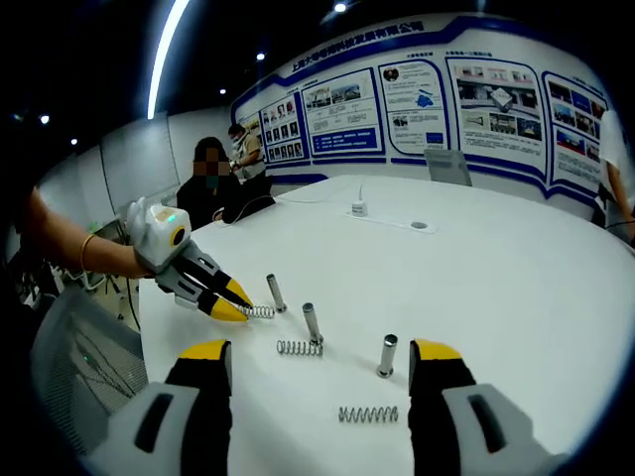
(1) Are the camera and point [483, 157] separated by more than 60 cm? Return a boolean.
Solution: true
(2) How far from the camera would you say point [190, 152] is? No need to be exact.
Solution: 361 cm
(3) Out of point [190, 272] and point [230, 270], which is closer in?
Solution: point [190, 272]
